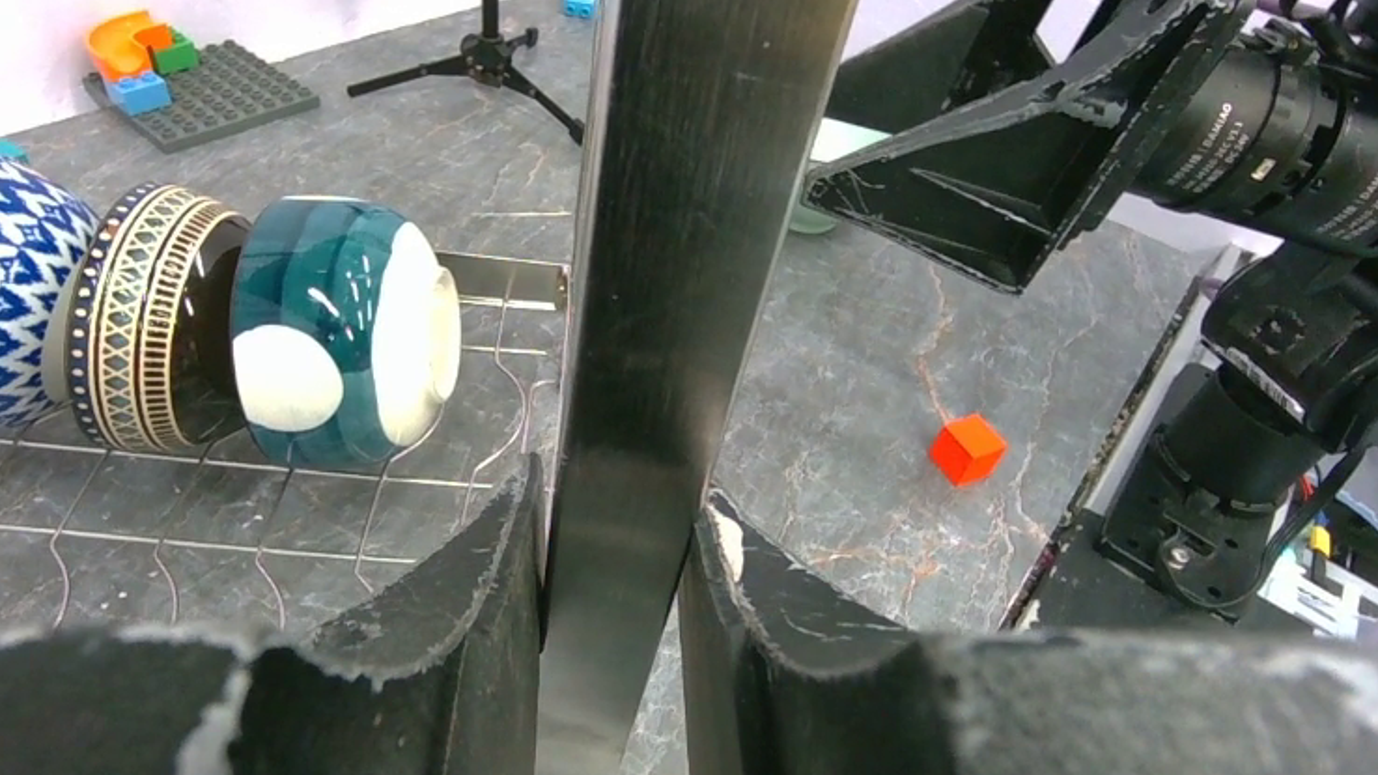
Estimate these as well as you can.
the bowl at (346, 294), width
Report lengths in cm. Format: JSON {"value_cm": 8.8}
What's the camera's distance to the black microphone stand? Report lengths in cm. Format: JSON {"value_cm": 67.4}
